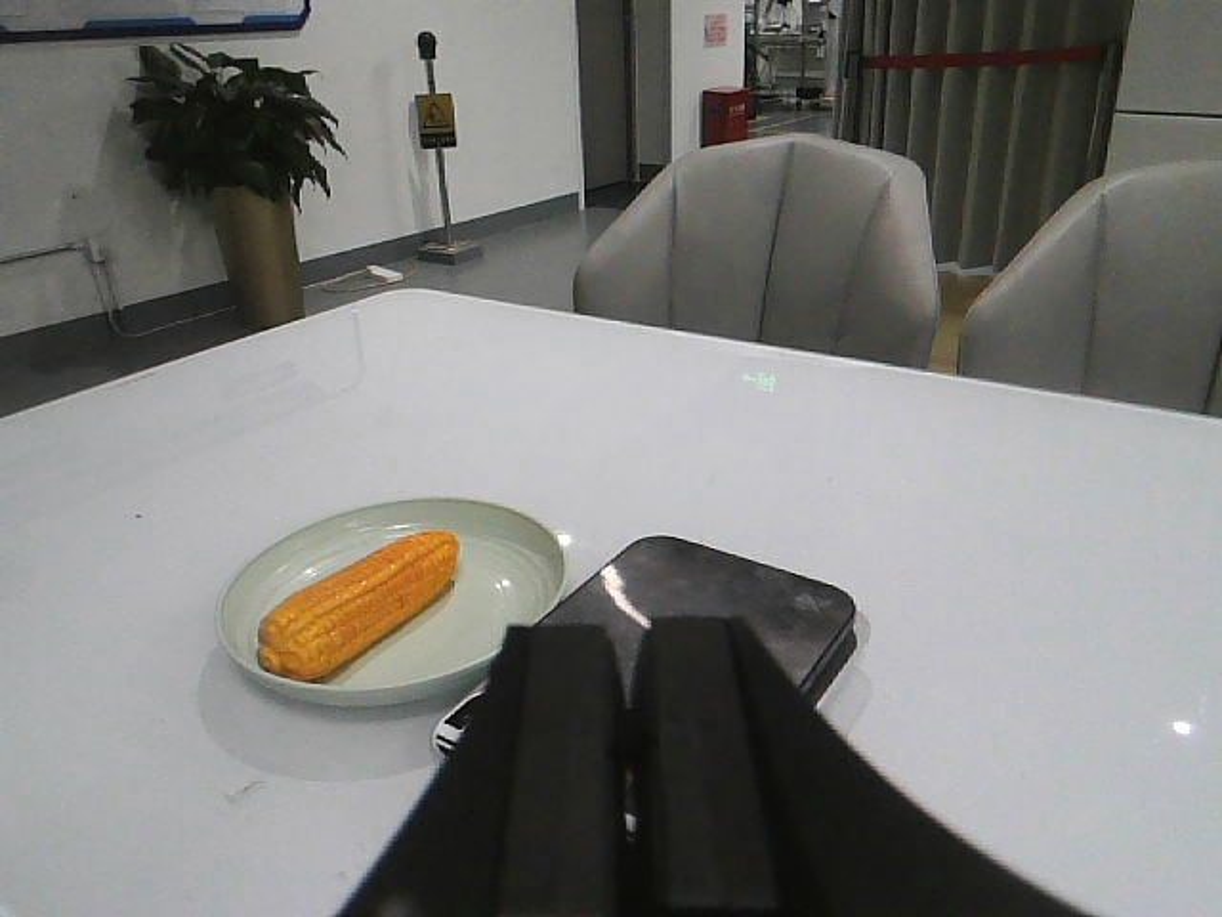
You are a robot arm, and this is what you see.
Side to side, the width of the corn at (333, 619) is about 0.043 m.
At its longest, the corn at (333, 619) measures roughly 0.131 m.
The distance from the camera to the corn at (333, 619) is 0.490 m.
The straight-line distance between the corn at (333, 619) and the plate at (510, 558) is 0.133 m.
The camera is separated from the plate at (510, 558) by 0.594 m.
